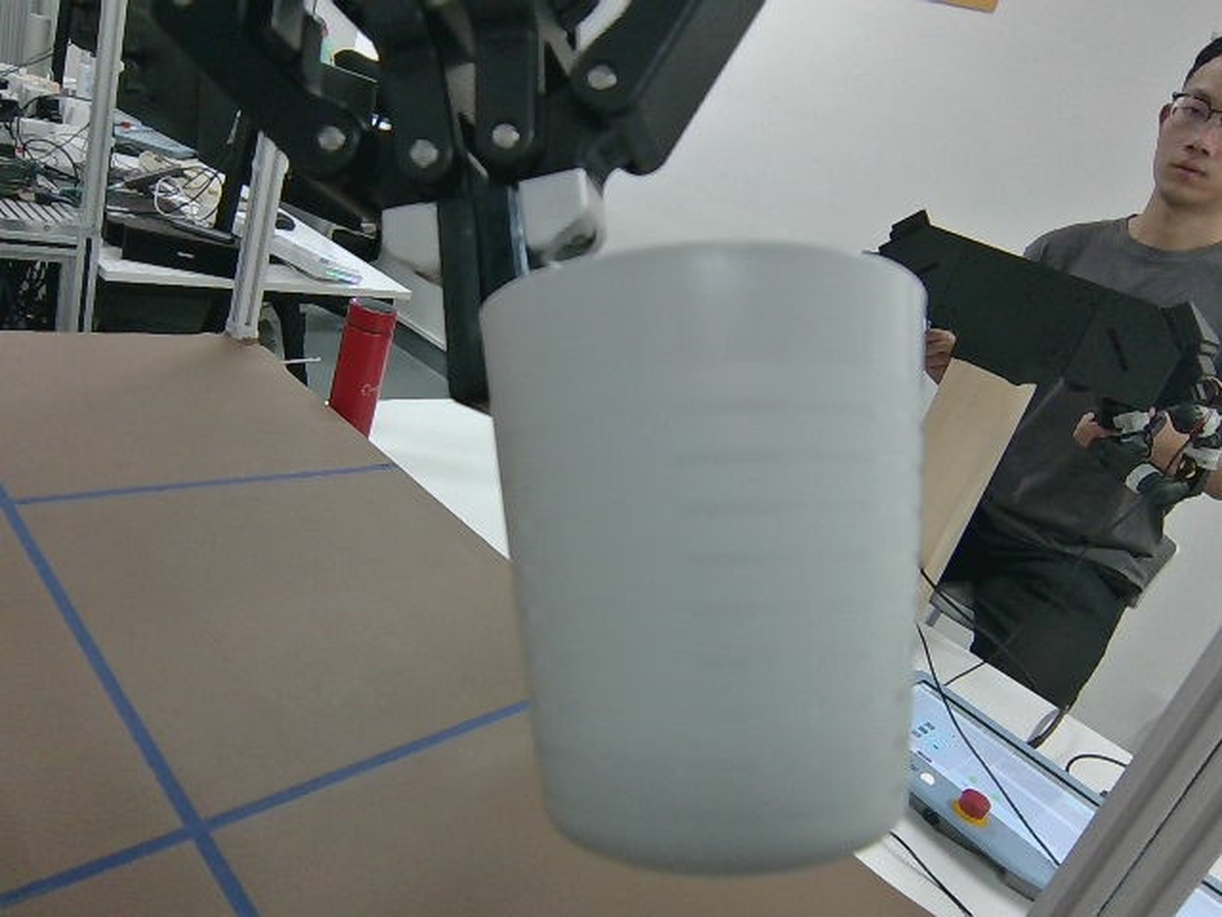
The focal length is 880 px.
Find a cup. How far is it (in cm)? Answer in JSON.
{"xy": [707, 405], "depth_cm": 11.8}
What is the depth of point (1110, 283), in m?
1.464
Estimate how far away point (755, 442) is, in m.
0.118
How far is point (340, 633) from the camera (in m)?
0.745
